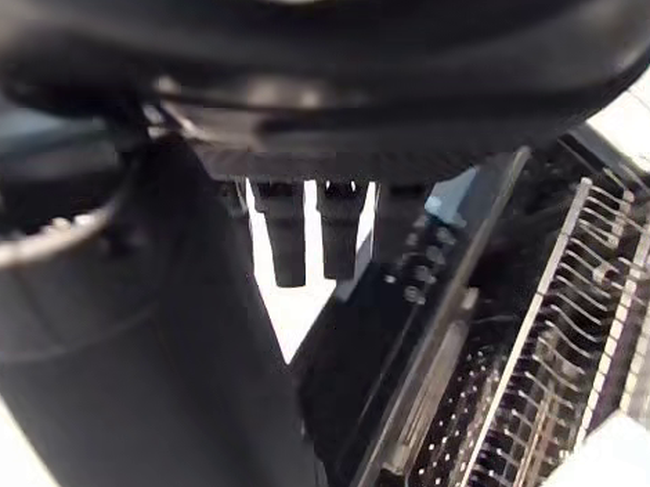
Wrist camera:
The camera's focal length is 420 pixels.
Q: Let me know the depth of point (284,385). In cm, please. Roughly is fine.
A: 7
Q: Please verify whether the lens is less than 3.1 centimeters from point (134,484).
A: No
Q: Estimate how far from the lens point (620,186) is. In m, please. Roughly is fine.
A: 0.47
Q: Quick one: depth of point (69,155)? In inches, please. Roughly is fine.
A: 2
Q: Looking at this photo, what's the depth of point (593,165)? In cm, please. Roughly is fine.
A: 47
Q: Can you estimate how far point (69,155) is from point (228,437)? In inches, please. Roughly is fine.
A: 2
